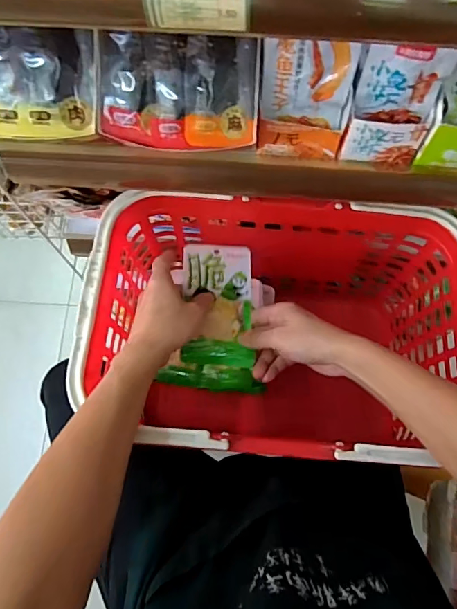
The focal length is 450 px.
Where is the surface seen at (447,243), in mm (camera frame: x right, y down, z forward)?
(265, -74, 537)

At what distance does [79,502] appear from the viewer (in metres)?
0.346

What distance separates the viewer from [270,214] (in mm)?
590

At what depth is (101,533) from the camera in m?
0.354

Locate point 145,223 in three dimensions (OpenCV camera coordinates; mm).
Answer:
(-105, -104, 588)

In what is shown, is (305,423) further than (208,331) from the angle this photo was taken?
Yes

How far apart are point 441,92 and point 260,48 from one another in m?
0.162

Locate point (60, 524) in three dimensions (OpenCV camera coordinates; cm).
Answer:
(-12.0, 15.9, 32.9)

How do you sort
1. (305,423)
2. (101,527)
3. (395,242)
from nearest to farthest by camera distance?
(101,527) < (395,242) < (305,423)

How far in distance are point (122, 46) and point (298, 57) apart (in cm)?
15.3

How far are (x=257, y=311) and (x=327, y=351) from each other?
11.5cm

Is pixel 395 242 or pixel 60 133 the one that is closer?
pixel 60 133

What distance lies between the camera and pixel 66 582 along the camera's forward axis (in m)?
0.316

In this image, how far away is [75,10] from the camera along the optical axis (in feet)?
1.011

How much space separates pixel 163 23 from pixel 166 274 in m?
0.253

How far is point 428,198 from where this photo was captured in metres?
0.547

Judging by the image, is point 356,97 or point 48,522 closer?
point 48,522

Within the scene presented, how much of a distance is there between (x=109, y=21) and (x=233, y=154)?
19.6cm

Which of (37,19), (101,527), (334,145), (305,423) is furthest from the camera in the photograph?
(305,423)

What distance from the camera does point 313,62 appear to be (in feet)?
1.259

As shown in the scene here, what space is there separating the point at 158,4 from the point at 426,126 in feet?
0.831

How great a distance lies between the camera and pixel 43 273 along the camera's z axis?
4.736 ft

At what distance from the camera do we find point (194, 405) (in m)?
0.695
